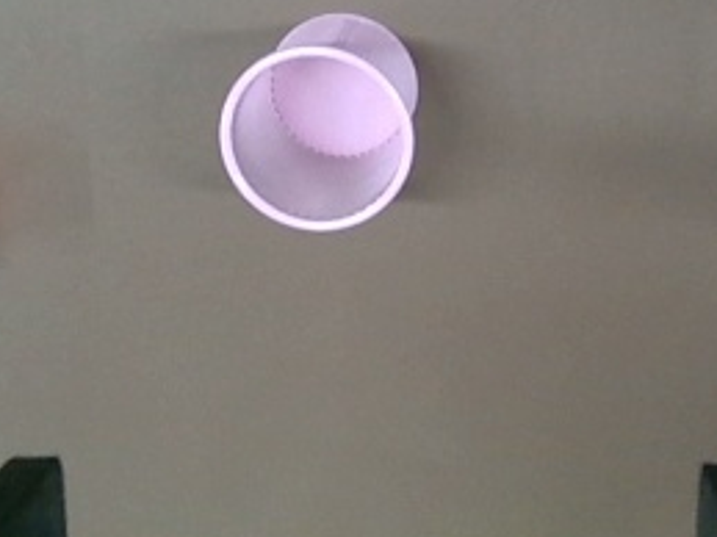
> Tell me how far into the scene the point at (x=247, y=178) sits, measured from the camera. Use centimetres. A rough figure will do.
It's about 52 cm away.
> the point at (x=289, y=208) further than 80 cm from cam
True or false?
False
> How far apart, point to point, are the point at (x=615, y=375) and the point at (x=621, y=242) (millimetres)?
The distance is about 85 mm.
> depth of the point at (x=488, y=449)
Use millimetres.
The camera is 671 mm from the point at (x=488, y=449).
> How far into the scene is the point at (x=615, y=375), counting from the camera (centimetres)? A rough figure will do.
About 64 cm.
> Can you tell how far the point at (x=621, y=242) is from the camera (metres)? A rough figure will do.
That's 0.61 m.
